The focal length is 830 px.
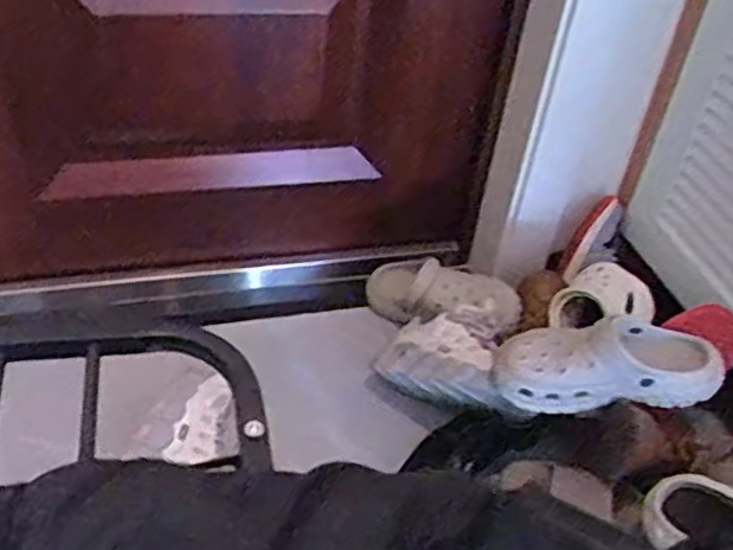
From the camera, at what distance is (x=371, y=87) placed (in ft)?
4.151

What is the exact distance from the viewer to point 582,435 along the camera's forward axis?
3.391 ft

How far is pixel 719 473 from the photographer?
1.148m

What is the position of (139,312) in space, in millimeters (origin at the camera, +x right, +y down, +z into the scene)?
(-361, 59, 1303)

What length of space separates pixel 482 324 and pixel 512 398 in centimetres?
15.6

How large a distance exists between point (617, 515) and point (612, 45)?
612 mm

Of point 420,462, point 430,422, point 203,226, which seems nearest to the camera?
point 420,462

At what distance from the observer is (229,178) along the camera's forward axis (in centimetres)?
128.4

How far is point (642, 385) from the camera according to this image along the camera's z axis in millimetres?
969

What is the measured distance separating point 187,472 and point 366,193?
109.5cm

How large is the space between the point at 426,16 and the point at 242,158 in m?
0.347

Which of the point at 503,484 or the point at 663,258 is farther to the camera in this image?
the point at 663,258

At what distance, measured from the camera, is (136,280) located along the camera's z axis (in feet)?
4.287

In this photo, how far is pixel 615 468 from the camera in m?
1.038

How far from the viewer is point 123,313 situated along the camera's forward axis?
4.288ft

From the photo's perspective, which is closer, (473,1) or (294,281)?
(473,1)

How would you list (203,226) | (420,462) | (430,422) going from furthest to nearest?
(203,226) > (430,422) > (420,462)

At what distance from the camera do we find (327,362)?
1216 mm

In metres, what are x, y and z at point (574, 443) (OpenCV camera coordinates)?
(0.262, 0.212, 1.044)

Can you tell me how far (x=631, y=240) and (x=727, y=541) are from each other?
50.3 centimetres

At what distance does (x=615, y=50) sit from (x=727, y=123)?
18.0 cm

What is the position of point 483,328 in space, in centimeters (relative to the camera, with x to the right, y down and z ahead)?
(15.9, 7.3, 112.6)

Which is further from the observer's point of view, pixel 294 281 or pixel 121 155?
pixel 294 281
